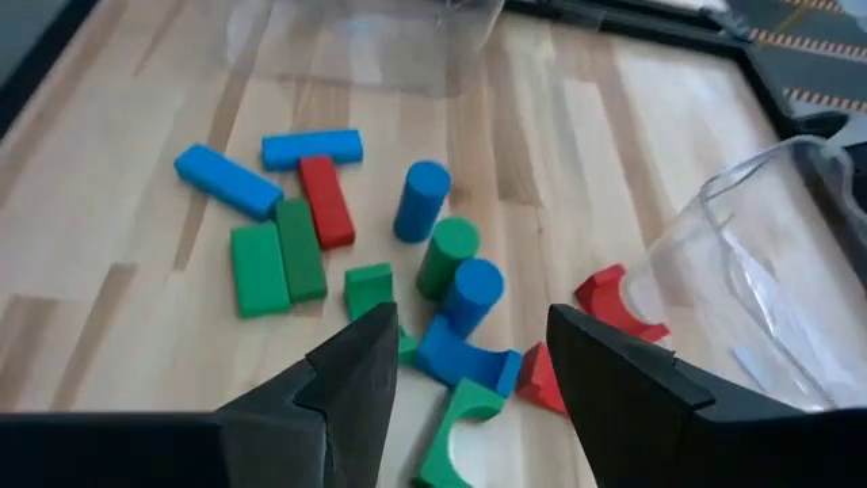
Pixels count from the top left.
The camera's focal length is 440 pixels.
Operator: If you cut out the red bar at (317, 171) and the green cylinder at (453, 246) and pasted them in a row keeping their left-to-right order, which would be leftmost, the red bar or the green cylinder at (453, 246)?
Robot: the red bar
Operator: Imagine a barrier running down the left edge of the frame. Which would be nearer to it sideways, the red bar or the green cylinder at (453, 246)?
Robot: the red bar
